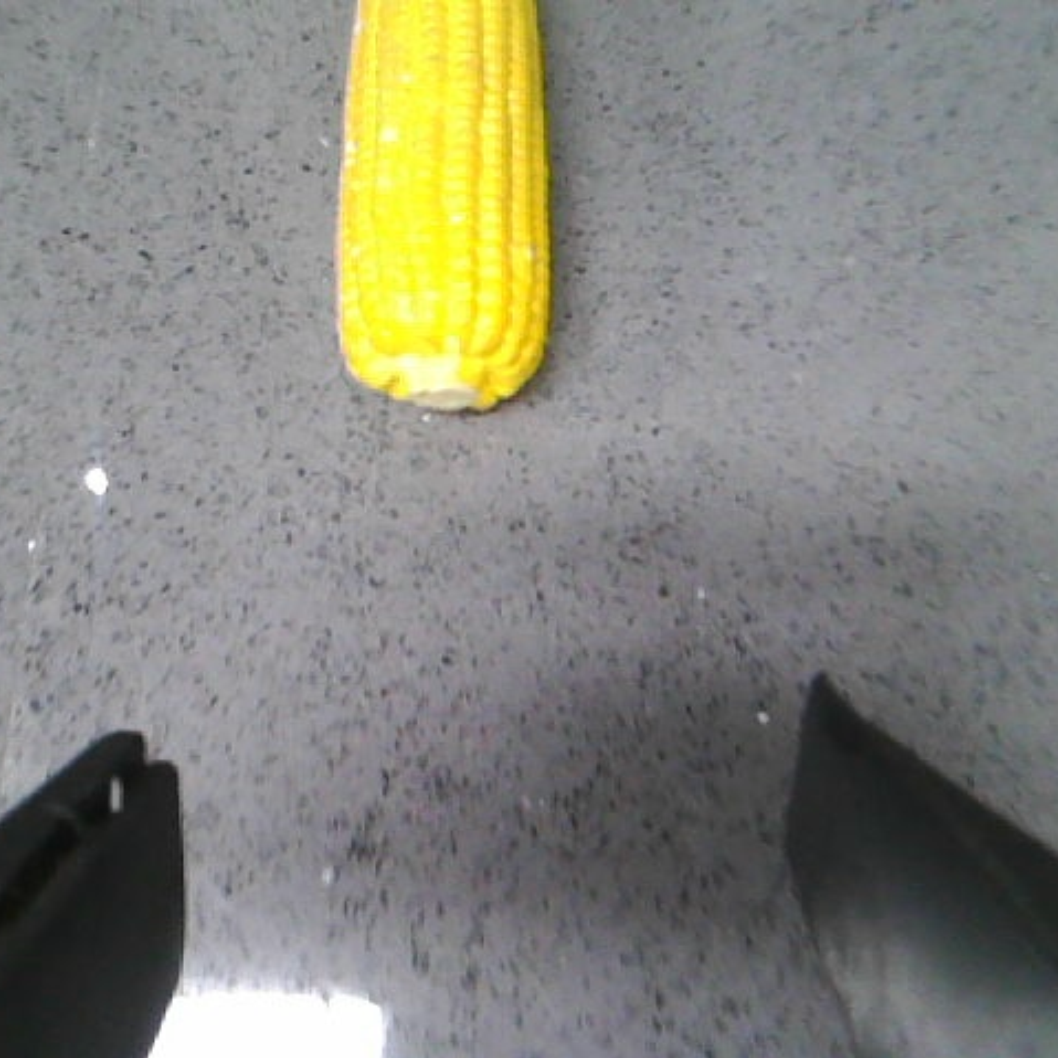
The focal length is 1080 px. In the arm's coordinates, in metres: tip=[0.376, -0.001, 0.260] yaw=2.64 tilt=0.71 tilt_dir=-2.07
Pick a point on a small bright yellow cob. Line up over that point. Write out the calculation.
Small bright yellow cob: pixel (445, 197)
Going straight down, the gripper lands at: (487, 860)
Gap right in the picture ≈ -0.006 m
Gap up in the picture ≈ 0.144 m
Picture right, in the arm's axes = (cos(yaw), sin(yaw)) = (cos(2.64), sin(2.64)) = (-0.877, 0.481)
Picture up, in the arm's axes = (-sin(yaw), cos(yaw)) = (-0.481, -0.877)
Move = gap right · picture right + gap up · picture up = -0.006 · (-0.877, 0.481) + 0.144 · (-0.481, -0.877) = (-0.064, -0.129) m
Goal = tip + move = (0.376, -0.001) + (-0.064, -0.129) = (0.312, -0.130) m
Length of the move = √((-0.064)² + (-0.129)²) = 0.144 m
Lined up to begin with (within 0.02 m)? 0.144 ≥ 0.02, so no
